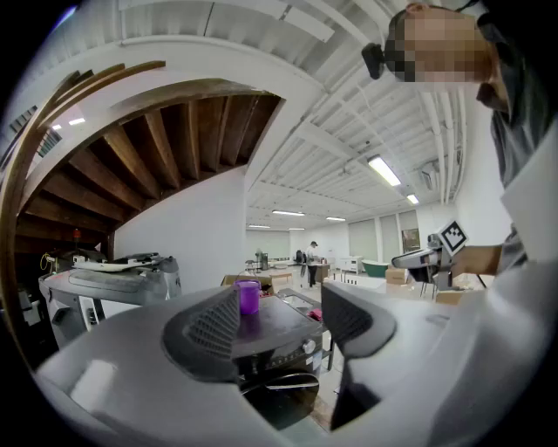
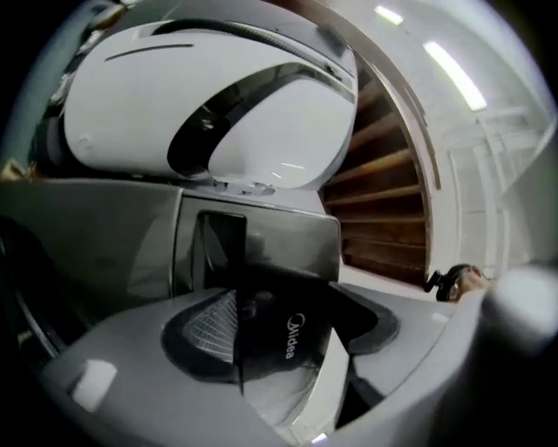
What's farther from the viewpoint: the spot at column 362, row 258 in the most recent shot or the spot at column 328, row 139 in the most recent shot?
Between the spot at column 362, row 258 in the most recent shot and the spot at column 328, row 139 in the most recent shot, the greater distance from the camera belongs to the spot at column 362, row 258 in the most recent shot.
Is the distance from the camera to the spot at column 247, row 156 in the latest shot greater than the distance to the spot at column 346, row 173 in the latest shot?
no
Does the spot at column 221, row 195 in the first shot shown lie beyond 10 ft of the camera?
no
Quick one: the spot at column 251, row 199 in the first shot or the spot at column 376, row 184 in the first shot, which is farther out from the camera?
Of the spot at column 376, row 184 in the first shot and the spot at column 251, row 199 in the first shot, the one farther from the camera is the spot at column 251, row 199 in the first shot.
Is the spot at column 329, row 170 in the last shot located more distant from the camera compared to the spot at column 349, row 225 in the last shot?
no
